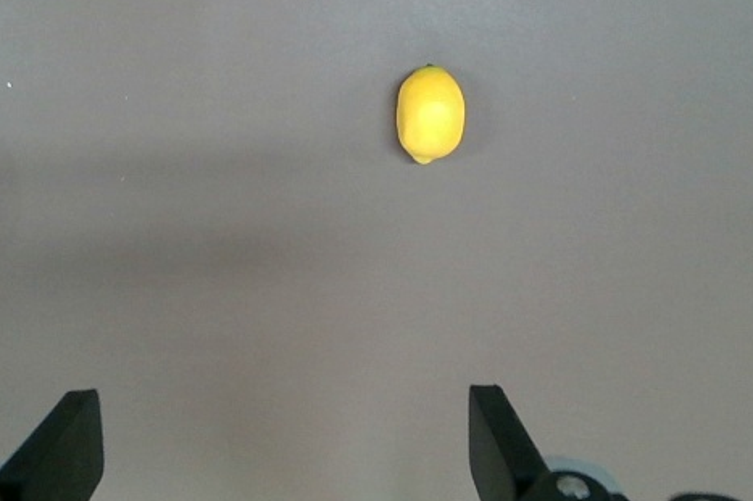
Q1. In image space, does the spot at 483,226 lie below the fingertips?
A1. No.

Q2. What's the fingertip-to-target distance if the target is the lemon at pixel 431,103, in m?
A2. 0.413 metres.

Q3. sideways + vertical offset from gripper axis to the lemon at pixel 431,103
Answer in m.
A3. Right: 0.106 metres and up: 0.074 metres.

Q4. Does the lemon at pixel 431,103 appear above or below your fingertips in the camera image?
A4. Above.

